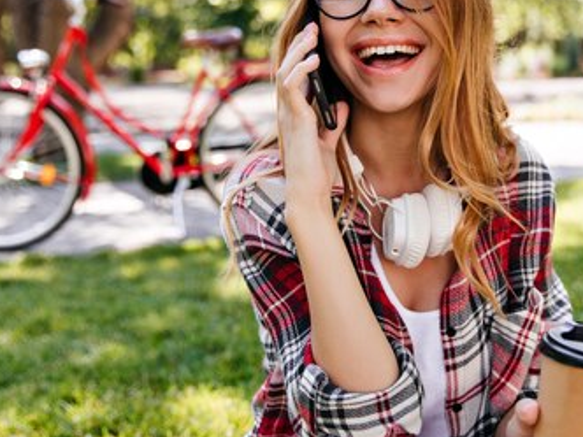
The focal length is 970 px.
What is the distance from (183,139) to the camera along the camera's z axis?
5613mm

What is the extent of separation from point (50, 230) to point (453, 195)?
4036 mm

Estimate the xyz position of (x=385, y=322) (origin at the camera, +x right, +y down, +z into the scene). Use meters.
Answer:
(0.16, 0.18, 1.65)

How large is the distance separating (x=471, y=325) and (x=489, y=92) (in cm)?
46

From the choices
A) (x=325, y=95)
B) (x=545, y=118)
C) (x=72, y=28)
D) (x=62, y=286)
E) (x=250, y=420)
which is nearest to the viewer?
(x=325, y=95)

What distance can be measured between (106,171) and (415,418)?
6972 millimetres

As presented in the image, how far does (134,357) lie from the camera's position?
3473mm

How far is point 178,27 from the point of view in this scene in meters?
37.7

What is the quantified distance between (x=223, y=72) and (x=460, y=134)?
14.6 feet

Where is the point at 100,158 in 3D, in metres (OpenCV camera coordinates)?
(-1.75, -0.56, 9.07)

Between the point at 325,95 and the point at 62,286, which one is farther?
the point at 62,286

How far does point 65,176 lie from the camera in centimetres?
538

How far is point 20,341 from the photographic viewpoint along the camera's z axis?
3.75 metres

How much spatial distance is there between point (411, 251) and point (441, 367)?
0.21m

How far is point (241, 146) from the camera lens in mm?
5867

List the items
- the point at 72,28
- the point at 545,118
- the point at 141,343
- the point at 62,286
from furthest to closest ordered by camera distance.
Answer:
the point at 545,118 > the point at 72,28 > the point at 62,286 > the point at 141,343

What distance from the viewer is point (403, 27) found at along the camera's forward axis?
1707 millimetres

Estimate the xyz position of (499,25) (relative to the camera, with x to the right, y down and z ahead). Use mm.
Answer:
(421, -391, 1919)

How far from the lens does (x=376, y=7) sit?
1684mm

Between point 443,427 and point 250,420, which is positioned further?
point 250,420

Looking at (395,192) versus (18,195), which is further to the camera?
(18,195)

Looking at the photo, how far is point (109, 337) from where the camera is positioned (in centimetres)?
375

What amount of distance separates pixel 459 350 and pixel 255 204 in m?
0.44
